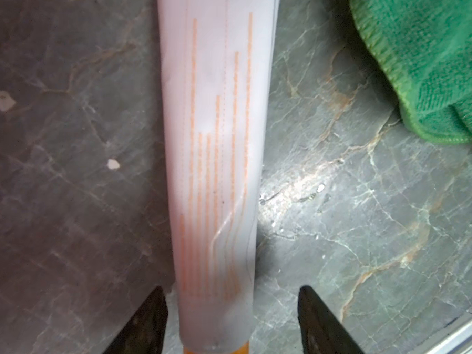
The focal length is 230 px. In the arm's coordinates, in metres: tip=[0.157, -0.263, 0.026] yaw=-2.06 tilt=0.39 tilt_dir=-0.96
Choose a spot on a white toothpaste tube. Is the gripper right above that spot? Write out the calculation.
White toothpaste tube: at (216, 149)
Going straight down, the gripper lands at: (226, 273)
Gap right in the picture ≈ -0.007 m
Gap up in the picture ≈ 0.058 m
Picture right, in the arm's axes = (cos(yaw), sin(yaw)) = (cos(-2.06), sin(-2.06)) = (-0.470, -0.883)
Picture up, in the arm's axes = (-sin(yaw), cos(yaw)) = (0.883, -0.470)
Move = gap right · picture right + gap up · picture up = -0.007 · (-0.470, -0.883) + 0.058 · (0.883, -0.470) = (0.055, -0.021) m
Target = tip + move = (0.157, -0.263) + (0.055, -0.021) = (0.212, -0.284) m
Length of the move = √(0.055² + (-0.021)²) = 0.059 m
Lined up (within 0.02 m)? 0.059 ≥ 0.02, so no
